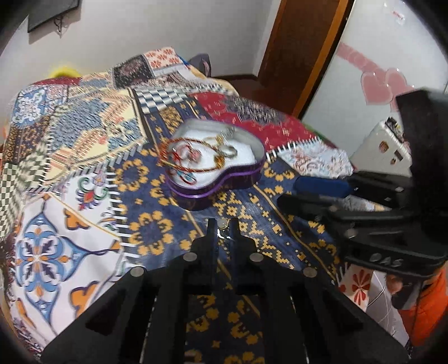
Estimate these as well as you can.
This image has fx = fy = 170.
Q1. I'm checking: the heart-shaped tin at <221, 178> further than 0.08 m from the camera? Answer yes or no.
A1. yes

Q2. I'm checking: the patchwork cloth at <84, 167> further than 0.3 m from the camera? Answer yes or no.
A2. no

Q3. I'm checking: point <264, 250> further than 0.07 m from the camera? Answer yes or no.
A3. yes

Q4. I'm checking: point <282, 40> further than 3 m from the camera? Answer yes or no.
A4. no

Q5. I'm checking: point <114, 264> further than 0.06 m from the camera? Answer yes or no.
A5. yes

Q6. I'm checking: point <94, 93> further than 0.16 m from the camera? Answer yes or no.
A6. yes

